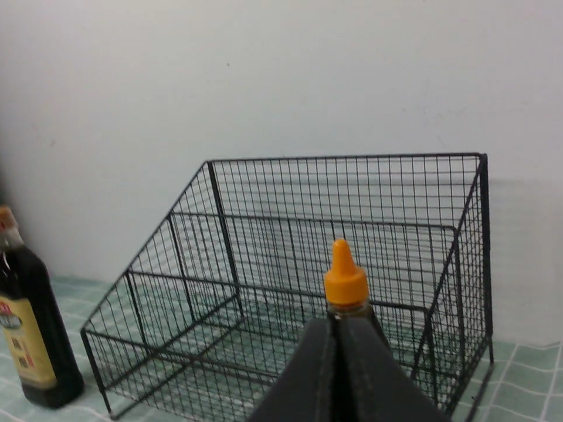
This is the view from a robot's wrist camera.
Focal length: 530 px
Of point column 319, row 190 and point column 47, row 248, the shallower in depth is point column 319, row 190.
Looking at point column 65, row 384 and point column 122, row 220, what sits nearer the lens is point column 65, row 384.
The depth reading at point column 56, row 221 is 41.6 inches.
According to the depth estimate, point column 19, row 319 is 24.6 inches from the camera.
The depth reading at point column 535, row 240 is 21.9 inches.
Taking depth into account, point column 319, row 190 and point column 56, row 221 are 24.0 inches apart.
